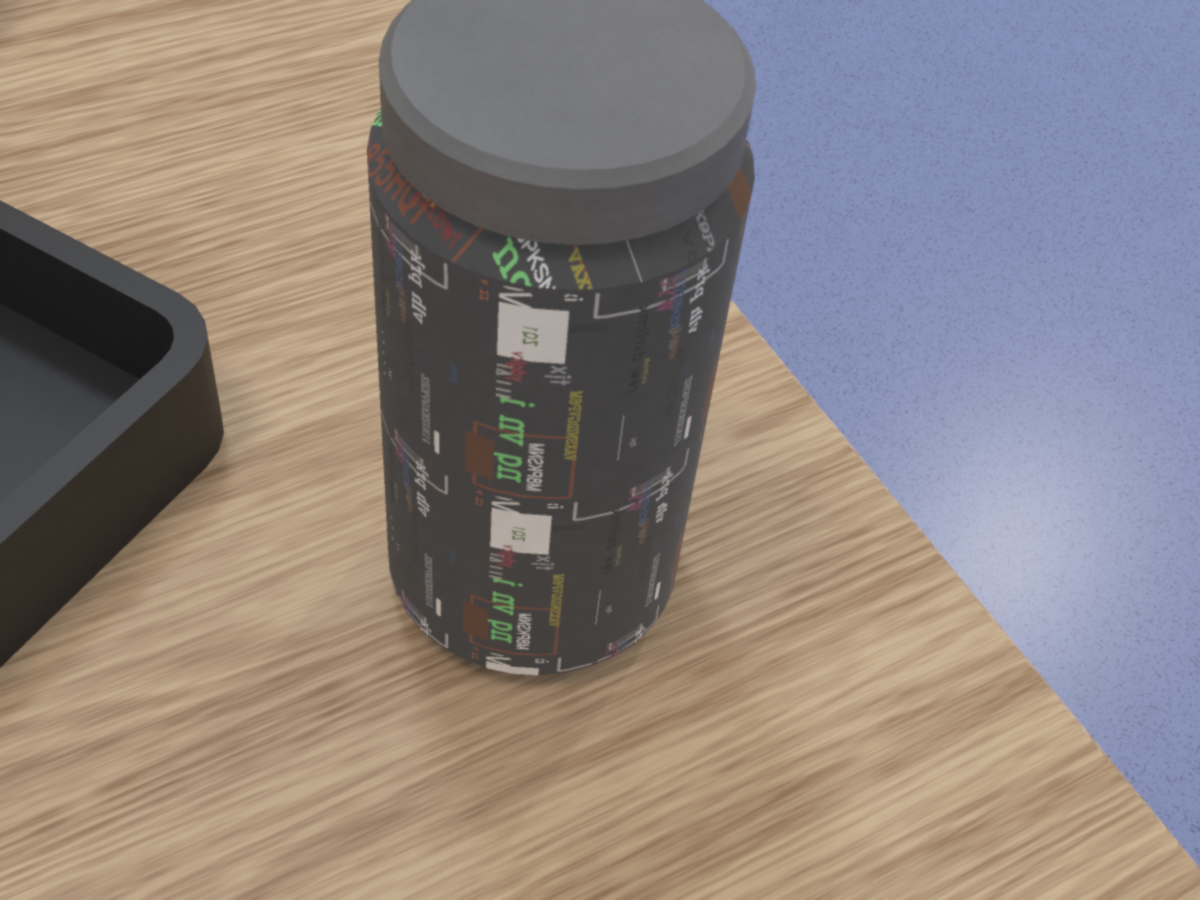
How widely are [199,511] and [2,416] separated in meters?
0.055

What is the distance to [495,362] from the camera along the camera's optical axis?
250 millimetres

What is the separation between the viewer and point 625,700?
0.327 meters

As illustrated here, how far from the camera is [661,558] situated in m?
0.312

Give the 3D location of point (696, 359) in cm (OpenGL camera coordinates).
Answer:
(1.7, 1.6, -26.5)

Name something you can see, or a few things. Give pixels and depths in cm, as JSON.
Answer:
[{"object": "jar", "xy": [550, 309], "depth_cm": 23.9}]

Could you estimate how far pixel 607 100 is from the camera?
234mm

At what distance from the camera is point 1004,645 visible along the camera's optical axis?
1.129 ft

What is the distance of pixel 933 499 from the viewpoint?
46.29 inches

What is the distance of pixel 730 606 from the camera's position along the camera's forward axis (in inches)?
13.59

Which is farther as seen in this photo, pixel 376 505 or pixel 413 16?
pixel 376 505

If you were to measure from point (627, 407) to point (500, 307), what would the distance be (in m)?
0.033

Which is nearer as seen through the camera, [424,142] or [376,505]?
[424,142]

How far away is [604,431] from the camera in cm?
26.4

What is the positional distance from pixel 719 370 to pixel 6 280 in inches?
7.06

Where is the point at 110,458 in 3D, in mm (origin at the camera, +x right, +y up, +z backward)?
(-104, -2, -322)

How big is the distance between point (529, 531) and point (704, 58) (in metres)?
0.093

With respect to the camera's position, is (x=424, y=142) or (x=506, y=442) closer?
(x=424, y=142)
